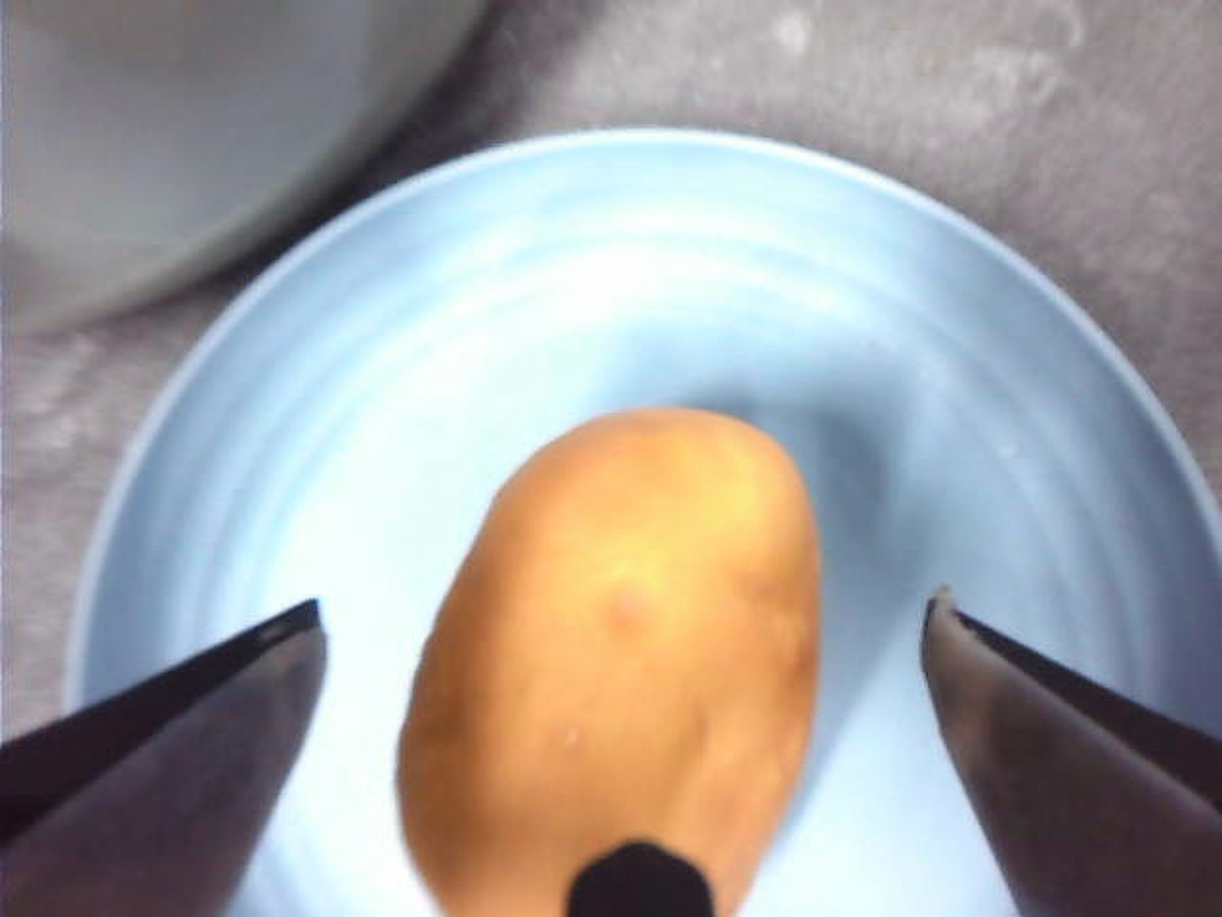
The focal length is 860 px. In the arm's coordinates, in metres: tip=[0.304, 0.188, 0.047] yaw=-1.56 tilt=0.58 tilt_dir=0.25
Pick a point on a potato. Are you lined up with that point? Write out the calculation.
Potato: pixel (621, 652)
Spot straight below the gripper: (625, 622)
Error right in the picture ~ 0.002 m
Error up in the picture ~ -0.003 m
Picture right, in the arm's axes = (cos(yaw), sin(yaw)) = (cos(-1.56), sin(-1.56)) = (0.011, -1.000)
Picture up, in the arm's axes = (-sin(yaw), cos(yaw)) = (1.000, 0.011)
Move = error right * picture right + error up * picture up = 0.002 * (0.011, -1.000) + (-0.003) * (1.000, 0.011) = (-0.003, -0.002) m
Target = tip + move = (0.304, 0.188) + (-0.003, -0.002) = (0.301, 0.186) m
Distance to move = sqrt((-0.003)**2 + (-0.002)**2) = 0.004 m
Lined up (within 0.02 m)? 0.004 < 0.02, so yes
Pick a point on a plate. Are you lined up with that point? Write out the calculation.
Plate: pixel (575, 268)
Spot straight below the gripper: (625, 622)
Error right in the picture ~ -0.014 m
Error up in the picture ~ 0.069 m
Picture right, in the arm's axes = (cos(yaw), sin(yaw)) = (cos(-1.56), sin(-1.56)) = (0.011, -1.000)
Picture up, in the arm's axes = (-sin(yaw), cos(yaw)) = (1.000, 0.011)
Move = error right * picture right + error up * picture up = -0.014 * (0.011, -1.000) + 0.069 * (1.000, 0.011) = (0.069, 0.015) m
Target = tip + move = (0.304, 0.188) + (0.069, 0.015) = (0.373, 0.203) m
Distance to move = sqrt(0.069**2 + 0.015**2) = 0.071 m
Lined up (within 0.02 m)? 0.071 >= 0.02, so no
